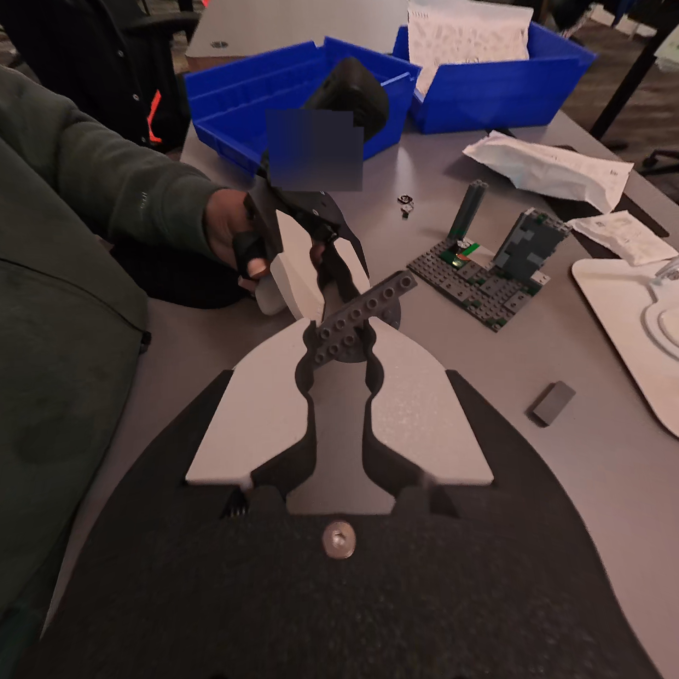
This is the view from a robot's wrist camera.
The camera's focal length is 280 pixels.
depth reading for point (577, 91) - 97.0 inches
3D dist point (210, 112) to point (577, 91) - 138.4 inches
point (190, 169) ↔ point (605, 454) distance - 18.3 inches
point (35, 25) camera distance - 29.9 inches
